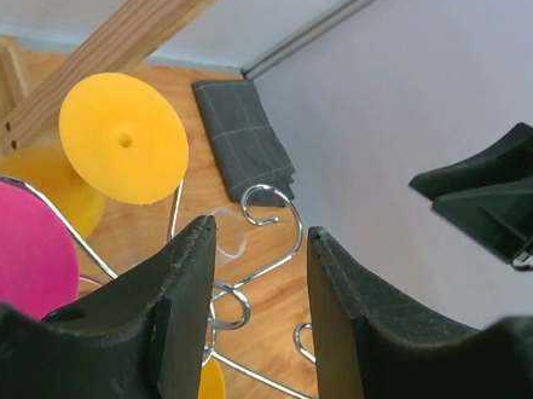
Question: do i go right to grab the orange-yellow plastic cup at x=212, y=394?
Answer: No

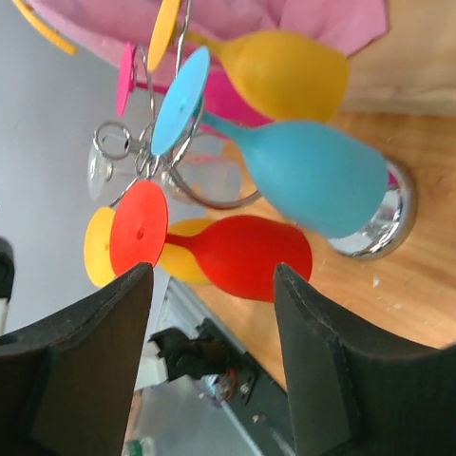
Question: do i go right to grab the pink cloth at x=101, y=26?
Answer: No

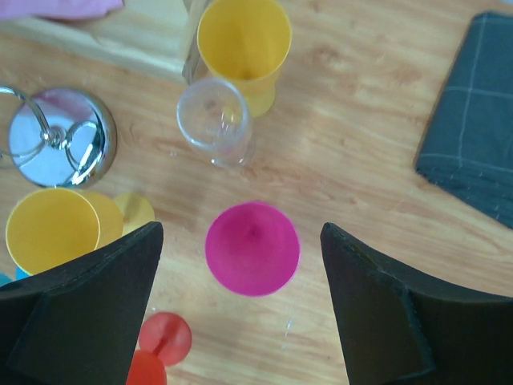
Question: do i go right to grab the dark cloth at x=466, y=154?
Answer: Yes

